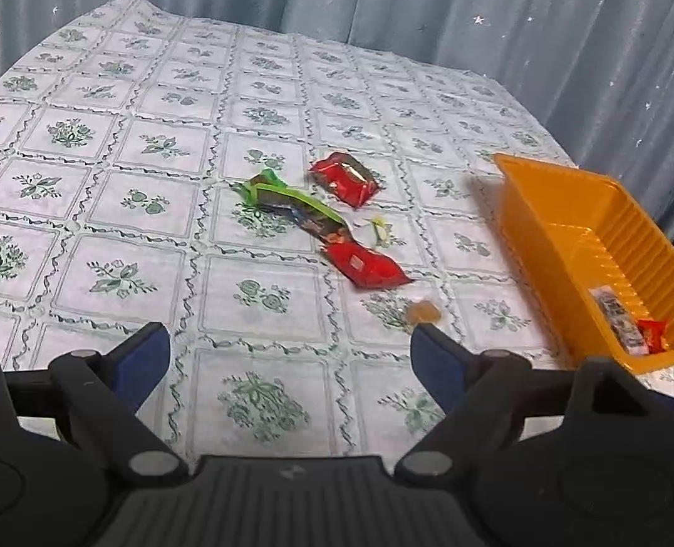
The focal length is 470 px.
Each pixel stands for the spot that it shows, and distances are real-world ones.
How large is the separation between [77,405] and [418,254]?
0.363m

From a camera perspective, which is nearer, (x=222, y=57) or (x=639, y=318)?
(x=639, y=318)

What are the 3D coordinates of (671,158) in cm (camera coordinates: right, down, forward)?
(103.1, -30.6, 112.8)

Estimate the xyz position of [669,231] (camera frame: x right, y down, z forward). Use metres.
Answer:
(1.094, -0.097, 1.243)

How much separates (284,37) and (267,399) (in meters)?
0.681

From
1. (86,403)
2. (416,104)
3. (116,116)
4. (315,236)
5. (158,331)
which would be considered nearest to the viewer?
(86,403)

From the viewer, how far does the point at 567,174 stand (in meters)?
0.485

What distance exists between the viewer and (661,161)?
3.778ft

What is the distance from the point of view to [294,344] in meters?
0.311

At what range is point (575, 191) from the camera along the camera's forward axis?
0.501 meters

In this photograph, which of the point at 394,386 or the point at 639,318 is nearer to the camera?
the point at 394,386

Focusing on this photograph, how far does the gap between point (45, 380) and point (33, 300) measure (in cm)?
22.8

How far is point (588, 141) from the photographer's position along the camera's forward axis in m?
1.006

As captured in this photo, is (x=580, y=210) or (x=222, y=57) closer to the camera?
(x=580, y=210)

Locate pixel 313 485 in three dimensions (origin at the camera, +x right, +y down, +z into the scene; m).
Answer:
(-0.003, 0.030, 0.060)

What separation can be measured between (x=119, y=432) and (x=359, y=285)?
0.964ft

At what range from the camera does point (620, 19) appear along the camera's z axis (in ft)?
2.675

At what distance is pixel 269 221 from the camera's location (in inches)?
15.37

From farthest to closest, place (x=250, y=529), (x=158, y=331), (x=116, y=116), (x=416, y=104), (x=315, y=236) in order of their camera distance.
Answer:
(x=416, y=104) > (x=116, y=116) > (x=315, y=236) > (x=158, y=331) > (x=250, y=529)

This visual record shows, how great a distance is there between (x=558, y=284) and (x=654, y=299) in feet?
0.597

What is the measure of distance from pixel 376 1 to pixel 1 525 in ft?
3.017

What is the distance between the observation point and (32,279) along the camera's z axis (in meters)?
0.276

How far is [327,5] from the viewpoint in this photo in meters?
0.751
